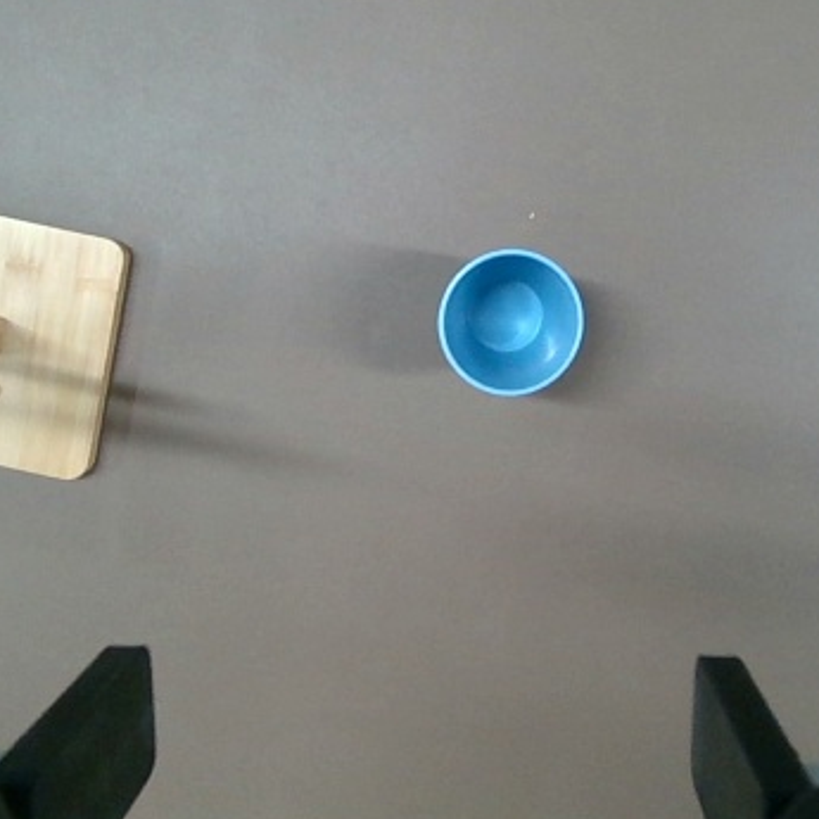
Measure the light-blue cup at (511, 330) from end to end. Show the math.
True size ≈ 8.8 cm
Opposite edges: (511, 250), (511, 395)
Apparent size = 395 − 250 = 145 px
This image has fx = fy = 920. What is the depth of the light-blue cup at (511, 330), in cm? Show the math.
Distance from the camera = focal length × true size / apparent size = 920 × 8.8 / 145 = 55.8 cm
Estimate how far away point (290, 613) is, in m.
0.62
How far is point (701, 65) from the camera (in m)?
0.59
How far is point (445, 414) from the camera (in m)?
0.61
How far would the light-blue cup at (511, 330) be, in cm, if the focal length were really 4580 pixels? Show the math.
Distance from the camera = focal length × true size / apparent size = 4580 × 8.8 / 145 = 278.0 cm
